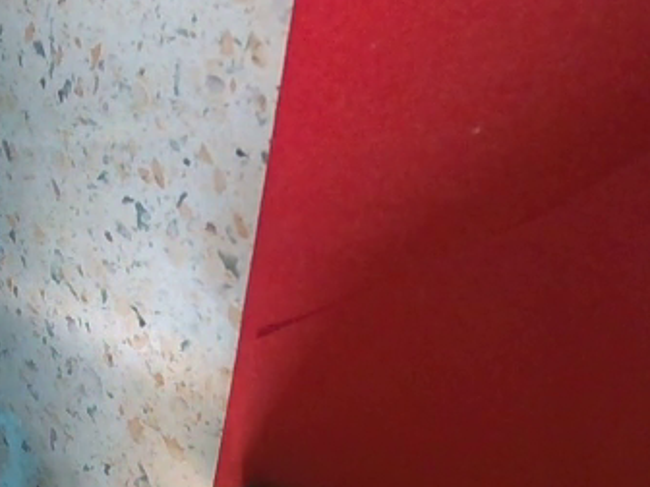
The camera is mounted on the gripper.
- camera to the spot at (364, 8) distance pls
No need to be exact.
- Around 3in.
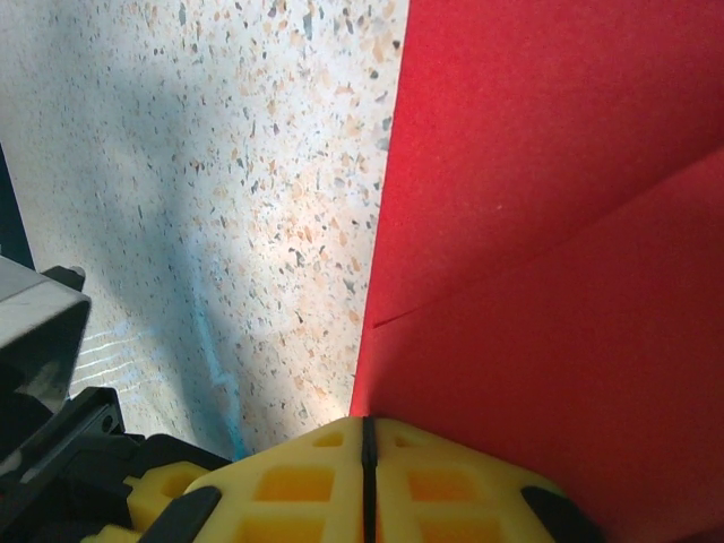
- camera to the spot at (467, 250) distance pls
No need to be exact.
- Around 3in.
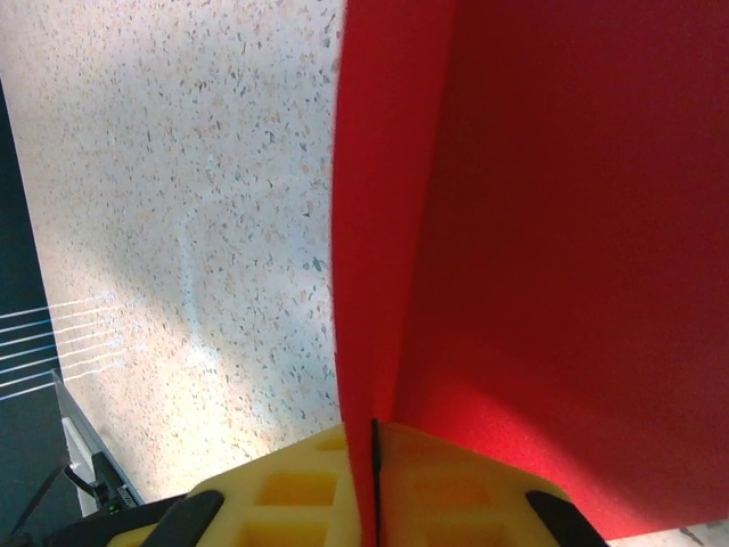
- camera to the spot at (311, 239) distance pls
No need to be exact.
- Around 6in.
